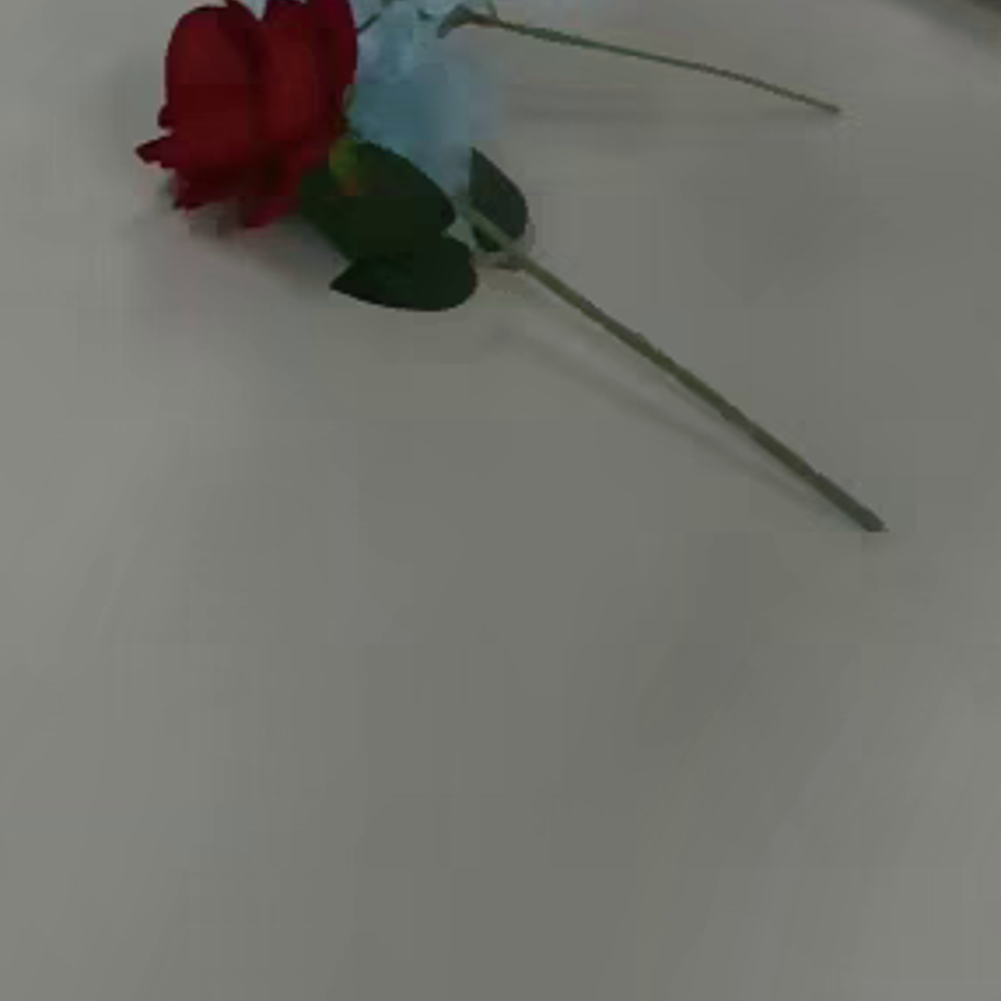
### How far into the scene is the red flower, counting from the camera? Answer in a sentence.
I'd estimate 46.7 centimeters.

### Can I get the width of the red flower? Tell me briefly.
Around 6.3 centimeters, I'd say.

